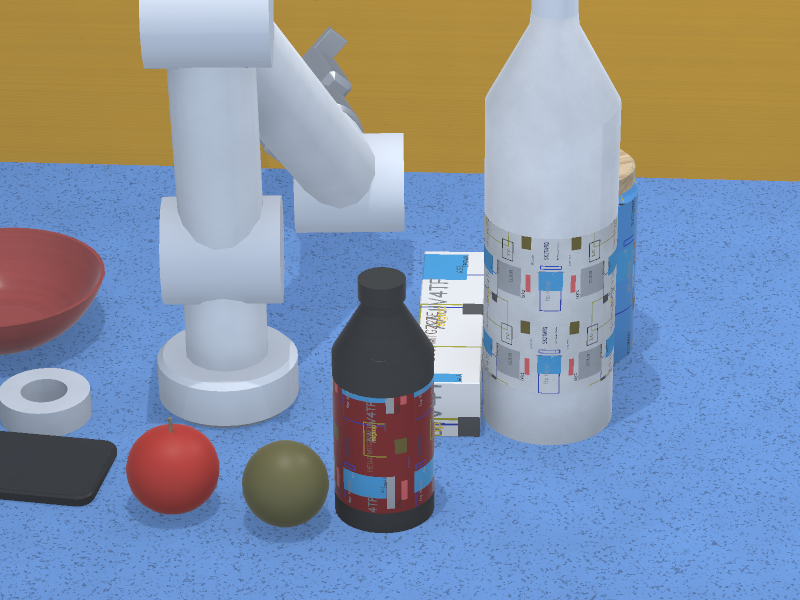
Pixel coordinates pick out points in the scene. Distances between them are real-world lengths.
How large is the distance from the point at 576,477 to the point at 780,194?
460mm

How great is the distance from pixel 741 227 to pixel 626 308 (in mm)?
243

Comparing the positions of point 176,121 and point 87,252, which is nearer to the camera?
point 176,121

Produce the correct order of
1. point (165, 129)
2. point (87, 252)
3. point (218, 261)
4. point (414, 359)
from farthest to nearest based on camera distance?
point (165, 129), point (87, 252), point (218, 261), point (414, 359)

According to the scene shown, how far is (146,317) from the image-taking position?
2.028m

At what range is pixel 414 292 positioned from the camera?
2.058 m

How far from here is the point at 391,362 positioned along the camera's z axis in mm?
1717

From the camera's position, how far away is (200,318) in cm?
187.2

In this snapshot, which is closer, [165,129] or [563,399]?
[563,399]

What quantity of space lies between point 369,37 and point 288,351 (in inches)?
20.37

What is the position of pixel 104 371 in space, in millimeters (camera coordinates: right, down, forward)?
(-208, 50, 1958)

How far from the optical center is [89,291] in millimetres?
2006

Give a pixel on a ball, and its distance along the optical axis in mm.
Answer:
(285,483), 1744 mm

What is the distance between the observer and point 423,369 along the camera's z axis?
1728 millimetres

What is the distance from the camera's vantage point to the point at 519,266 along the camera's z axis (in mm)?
1807

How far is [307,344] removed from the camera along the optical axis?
6.528ft

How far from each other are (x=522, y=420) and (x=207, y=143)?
28.5 cm

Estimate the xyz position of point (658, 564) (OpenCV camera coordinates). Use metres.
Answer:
(0.161, 0.165, 1.736)
